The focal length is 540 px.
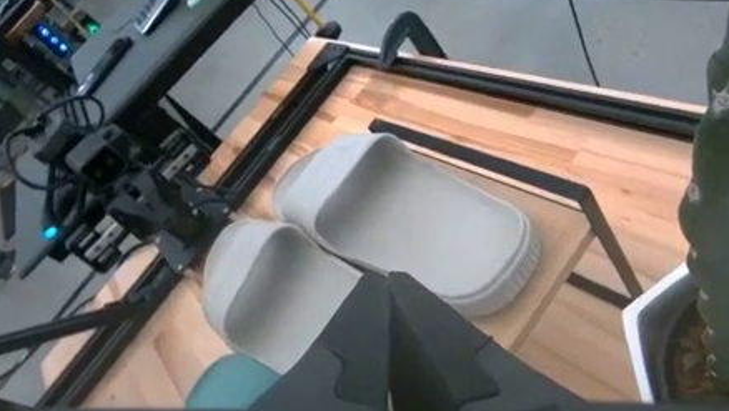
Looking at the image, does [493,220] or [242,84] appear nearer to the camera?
[493,220]

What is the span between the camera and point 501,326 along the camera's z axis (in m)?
0.336

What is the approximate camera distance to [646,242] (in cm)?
46.9

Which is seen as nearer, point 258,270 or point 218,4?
point 258,270

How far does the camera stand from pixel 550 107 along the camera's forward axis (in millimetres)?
607

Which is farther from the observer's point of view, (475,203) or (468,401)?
(475,203)

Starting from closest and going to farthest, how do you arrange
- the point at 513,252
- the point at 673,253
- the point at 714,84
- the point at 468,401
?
1. the point at 468,401
2. the point at 714,84
3. the point at 513,252
4. the point at 673,253

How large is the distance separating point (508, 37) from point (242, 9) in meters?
1.343

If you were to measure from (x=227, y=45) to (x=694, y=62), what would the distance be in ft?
9.133

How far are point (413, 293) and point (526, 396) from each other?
0.119 ft

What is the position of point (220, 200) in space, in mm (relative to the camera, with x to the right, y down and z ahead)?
(-223, -8, 825)

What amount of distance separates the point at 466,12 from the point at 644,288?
82.10 inches

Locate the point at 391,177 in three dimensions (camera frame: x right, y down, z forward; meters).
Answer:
(0.020, -0.021, 0.405)

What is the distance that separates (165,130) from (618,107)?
0.833 meters

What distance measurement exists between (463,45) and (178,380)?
187.1 cm

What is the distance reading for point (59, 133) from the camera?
0.588 meters

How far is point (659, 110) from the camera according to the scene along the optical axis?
1.688 ft

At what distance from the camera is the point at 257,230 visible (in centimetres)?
41.0

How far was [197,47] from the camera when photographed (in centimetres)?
101.2

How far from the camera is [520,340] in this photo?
0.332m

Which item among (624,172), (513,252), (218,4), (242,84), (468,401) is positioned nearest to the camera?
(468,401)

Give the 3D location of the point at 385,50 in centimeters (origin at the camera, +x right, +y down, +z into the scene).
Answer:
(3.0, -22.7, 79.0)

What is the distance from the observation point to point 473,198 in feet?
1.198
